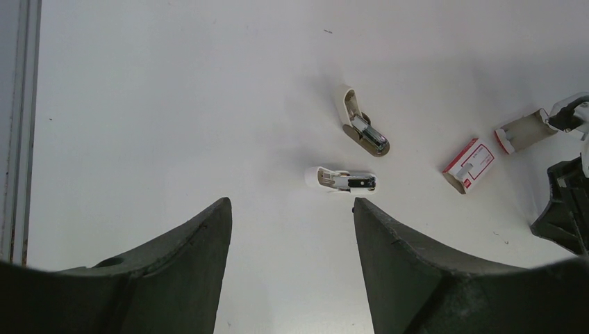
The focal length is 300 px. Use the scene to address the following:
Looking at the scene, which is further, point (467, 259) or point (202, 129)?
point (202, 129)

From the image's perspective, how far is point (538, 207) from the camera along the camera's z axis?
0.39 m

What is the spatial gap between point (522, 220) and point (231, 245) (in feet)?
1.22

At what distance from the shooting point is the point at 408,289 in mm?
79

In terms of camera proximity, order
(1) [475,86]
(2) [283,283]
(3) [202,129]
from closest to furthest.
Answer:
1. (2) [283,283]
2. (3) [202,129]
3. (1) [475,86]

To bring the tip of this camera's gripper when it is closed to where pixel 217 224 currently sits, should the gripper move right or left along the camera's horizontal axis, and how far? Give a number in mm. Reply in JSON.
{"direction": "left", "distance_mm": 30}

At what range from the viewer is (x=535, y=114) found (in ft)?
1.33

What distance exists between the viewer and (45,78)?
15.46 inches

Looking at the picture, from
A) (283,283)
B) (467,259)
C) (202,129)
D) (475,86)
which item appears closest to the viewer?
(467,259)

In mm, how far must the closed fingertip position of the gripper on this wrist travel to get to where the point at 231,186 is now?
239

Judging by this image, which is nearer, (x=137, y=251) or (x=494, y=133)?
(x=137, y=251)

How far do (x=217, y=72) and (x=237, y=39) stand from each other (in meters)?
0.06

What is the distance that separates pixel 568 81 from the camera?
16.68 inches

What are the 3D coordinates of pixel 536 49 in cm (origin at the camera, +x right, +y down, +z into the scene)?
(34.9, -17.4, 43.2)

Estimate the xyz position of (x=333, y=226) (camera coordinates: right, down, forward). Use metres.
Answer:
(0.044, 0.070, 0.370)

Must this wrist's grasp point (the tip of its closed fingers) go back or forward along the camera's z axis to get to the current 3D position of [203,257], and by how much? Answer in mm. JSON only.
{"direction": "back", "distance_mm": 47}

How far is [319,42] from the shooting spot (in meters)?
0.42

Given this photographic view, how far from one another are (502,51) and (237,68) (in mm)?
381

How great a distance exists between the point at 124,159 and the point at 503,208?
48.9 centimetres

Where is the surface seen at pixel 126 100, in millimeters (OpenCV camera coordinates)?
(-224, -91, 391)

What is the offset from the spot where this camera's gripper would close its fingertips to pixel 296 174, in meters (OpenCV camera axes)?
(0.002, -0.011, 0.232)

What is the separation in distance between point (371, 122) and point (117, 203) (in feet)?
1.11

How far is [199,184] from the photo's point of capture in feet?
1.23

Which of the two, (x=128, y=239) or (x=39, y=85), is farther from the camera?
(x=39, y=85)

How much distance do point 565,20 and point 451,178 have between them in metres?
0.32

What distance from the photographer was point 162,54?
1.333 feet

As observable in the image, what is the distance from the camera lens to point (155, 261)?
7.3 centimetres
